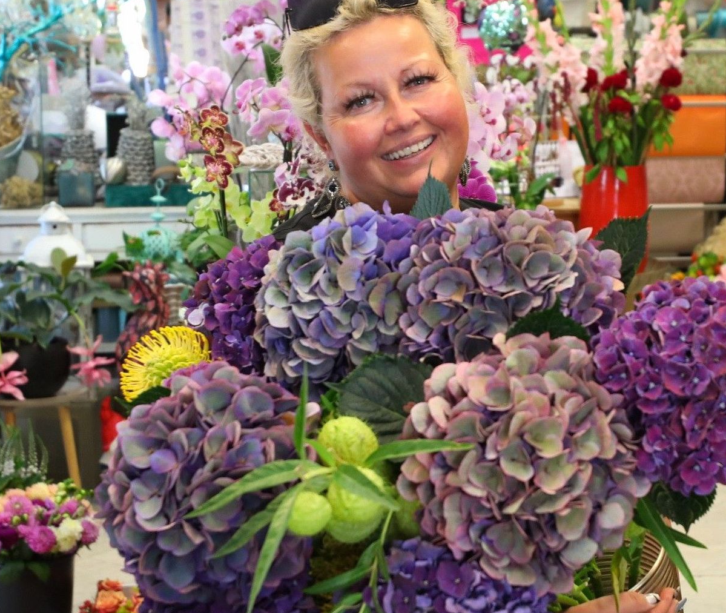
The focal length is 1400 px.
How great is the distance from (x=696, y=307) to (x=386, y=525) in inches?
10.4

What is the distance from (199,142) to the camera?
255 cm

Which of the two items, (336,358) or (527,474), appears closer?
(527,474)

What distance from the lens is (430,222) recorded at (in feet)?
3.57

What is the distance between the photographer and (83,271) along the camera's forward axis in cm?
495

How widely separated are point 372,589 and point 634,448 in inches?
8.3

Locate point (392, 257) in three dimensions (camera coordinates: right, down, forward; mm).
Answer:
(23, -38, 1074)

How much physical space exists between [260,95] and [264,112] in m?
0.11

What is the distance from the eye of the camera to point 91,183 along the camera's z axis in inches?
239

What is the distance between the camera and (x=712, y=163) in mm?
7052

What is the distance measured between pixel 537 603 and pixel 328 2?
0.83 m

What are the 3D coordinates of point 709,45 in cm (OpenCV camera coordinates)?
(176, -132, 695)

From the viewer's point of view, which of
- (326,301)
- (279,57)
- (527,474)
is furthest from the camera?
(279,57)

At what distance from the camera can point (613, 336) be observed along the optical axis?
990mm

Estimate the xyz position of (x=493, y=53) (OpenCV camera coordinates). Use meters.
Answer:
(0.53, -1.03, 5.61)

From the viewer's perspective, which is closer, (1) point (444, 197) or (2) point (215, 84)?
(1) point (444, 197)

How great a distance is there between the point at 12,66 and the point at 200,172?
3.53 meters

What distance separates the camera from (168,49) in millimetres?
6533

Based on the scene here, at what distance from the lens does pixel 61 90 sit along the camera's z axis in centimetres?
650

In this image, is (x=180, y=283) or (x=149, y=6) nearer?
(x=180, y=283)

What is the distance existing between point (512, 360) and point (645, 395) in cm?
10

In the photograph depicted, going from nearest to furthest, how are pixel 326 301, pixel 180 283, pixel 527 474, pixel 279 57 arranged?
pixel 527 474 < pixel 326 301 < pixel 279 57 < pixel 180 283

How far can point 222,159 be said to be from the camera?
8.22ft
